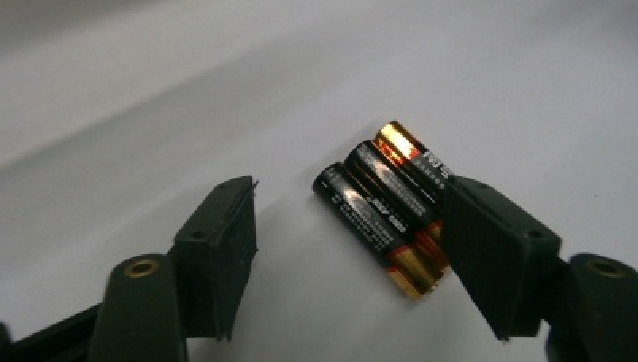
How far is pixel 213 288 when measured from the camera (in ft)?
0.217

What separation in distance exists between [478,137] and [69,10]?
18.2 centimetres

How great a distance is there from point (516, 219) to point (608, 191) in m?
0.104

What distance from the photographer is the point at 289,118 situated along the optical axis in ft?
0.443

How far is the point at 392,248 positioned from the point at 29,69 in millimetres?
149

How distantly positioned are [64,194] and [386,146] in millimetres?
109

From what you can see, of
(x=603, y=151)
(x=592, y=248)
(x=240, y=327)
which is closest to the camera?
(x=240, y=327)

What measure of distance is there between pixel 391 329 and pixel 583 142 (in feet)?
0.402

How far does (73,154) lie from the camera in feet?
0.377

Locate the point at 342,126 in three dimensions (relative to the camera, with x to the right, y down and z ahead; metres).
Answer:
(0.009, -0.022, 0.137)

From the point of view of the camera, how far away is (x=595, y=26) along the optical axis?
0.193m

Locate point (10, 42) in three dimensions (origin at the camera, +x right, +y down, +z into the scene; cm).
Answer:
(-12.1, -5.4, 13.1)

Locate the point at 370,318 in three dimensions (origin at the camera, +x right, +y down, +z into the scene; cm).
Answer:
(1.6, 4.2, 10.6)

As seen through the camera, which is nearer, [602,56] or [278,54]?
[278,54]

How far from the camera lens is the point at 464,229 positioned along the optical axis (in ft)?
0.278

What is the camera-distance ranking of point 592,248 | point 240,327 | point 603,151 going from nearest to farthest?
1. point 240,327
2. point 592,248
3. point 603,151

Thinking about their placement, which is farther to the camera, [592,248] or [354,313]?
[592,248]

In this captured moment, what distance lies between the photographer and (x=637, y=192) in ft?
0.470

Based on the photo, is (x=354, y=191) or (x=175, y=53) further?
(x=175, y=53)

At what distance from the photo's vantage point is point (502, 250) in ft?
0.232

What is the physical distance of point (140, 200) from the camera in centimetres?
11.1

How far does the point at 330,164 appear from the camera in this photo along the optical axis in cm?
12.8

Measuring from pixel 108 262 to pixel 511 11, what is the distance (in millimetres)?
224
